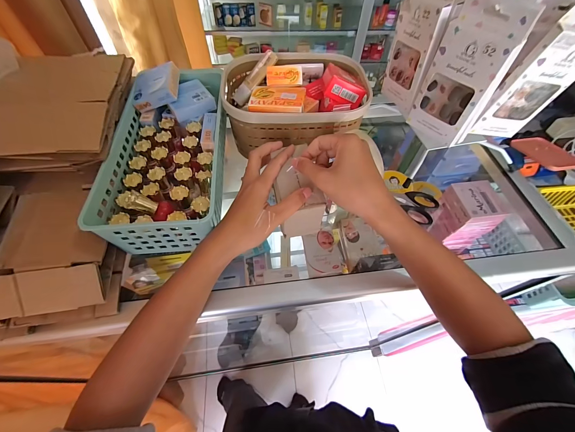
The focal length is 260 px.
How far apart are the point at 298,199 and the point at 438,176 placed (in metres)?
0.549

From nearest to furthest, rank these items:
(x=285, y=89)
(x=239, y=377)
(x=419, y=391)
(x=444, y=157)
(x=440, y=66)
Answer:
1. (x=440, y=66)
2. (x=285, y=89)
3. (x=444, y=157)
4. (x=419, y=391)
5. (x=239, y=377)

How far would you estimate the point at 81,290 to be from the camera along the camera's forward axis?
0.903 feet

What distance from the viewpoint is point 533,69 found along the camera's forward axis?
0.269 metres

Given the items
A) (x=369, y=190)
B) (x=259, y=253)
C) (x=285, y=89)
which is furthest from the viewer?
(x=259, y=253)

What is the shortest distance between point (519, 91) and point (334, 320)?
1.150m

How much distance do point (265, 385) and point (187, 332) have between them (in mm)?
1061

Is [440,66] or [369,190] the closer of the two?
[369,190]

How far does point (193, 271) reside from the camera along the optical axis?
0.876ft

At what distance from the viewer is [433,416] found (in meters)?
0.975

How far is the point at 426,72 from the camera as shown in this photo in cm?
31.1

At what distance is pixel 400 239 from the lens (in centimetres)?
25.3

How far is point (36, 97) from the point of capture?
15.25 inches

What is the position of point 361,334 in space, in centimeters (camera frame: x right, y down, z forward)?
(34.9, 56.1, 122.7)

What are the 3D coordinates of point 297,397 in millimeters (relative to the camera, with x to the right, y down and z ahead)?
(43, 780, 1116)

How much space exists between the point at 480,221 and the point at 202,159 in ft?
1.563

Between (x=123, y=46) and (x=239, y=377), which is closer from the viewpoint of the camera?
(x=123, y=46)

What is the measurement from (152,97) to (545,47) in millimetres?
462

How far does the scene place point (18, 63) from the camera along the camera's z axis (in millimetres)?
355

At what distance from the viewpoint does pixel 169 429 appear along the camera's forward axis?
34.88 inches

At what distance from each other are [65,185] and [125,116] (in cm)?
11.9

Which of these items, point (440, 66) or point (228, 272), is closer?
point (440, 66)

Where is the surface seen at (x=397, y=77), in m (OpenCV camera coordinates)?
(0.154, -0.192, 0.362)
